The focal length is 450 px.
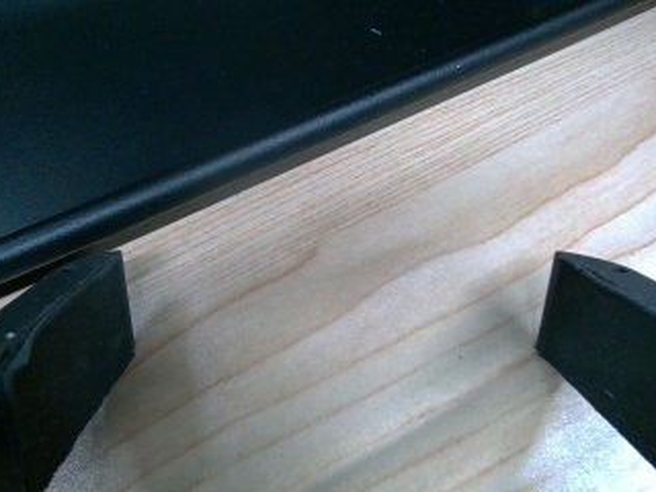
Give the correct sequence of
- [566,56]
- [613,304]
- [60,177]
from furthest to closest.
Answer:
[566,56]
[60,177]
[613,304]

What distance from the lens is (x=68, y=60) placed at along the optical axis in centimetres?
12.8

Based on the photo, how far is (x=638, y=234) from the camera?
0.466ft

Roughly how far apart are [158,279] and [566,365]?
0.339 ft

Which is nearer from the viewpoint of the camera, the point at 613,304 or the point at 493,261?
the point at 613,304

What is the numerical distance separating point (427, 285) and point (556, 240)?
1.68 inches

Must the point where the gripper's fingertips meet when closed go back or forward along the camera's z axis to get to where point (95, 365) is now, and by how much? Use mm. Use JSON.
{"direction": "back", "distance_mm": 36}

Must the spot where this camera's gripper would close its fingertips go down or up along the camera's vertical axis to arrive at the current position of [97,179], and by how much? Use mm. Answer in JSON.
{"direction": "up", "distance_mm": 25}

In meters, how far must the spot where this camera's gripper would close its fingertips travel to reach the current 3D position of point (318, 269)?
0.017

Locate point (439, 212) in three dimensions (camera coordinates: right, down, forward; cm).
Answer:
(3.4, -1.0, 14.0)

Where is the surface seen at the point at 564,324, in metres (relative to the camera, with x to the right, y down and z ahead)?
(0.046, 0.016, 0.091)

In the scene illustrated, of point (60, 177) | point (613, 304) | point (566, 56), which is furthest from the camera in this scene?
point (566, 56)

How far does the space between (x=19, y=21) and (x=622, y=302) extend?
0.570 feet

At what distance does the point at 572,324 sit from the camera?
8.8cm

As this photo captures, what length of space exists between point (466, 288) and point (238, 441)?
0.076m

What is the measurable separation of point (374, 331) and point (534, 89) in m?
0.102

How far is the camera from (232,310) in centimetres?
12.5

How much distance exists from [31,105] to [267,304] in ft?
0.292

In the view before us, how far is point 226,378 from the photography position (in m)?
0.118

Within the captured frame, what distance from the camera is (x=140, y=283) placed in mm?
125

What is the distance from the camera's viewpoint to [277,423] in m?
0.116

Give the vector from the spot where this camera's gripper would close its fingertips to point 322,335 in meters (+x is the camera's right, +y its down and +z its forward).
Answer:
(-0.002, 0.017, 0.011)

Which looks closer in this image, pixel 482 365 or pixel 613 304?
pixel 613 304

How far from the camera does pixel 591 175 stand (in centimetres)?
14.8

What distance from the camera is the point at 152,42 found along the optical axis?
13.3 centimetres

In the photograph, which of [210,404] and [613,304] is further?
[210,404]

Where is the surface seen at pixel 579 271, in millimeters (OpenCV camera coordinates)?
(46, 5, 85)
